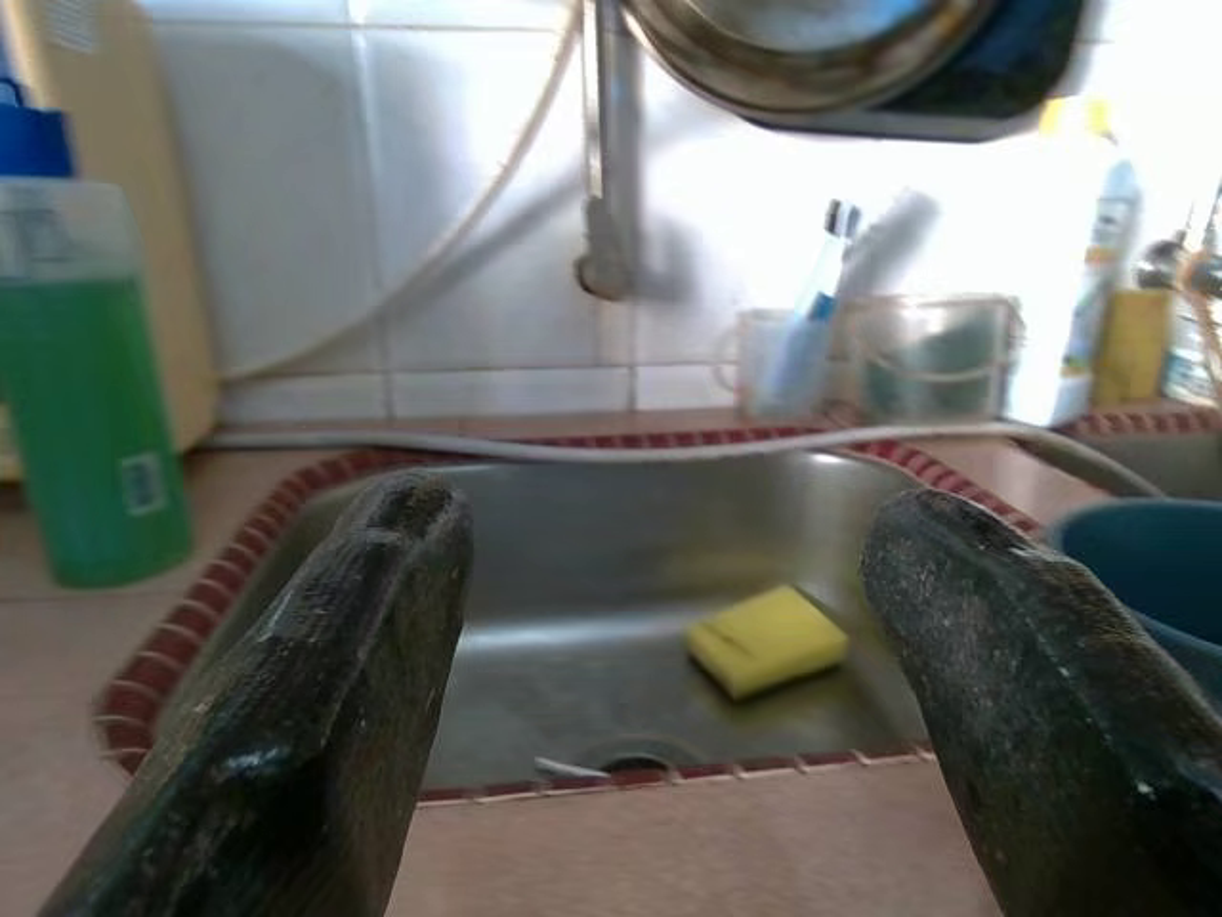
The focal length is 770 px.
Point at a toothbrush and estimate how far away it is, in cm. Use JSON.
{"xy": [795, 383], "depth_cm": 56.3}
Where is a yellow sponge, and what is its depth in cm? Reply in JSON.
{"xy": [770, 639], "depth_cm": 53.0}
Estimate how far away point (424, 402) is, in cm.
59.2
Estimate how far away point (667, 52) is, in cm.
51.9
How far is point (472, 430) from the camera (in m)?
0.57
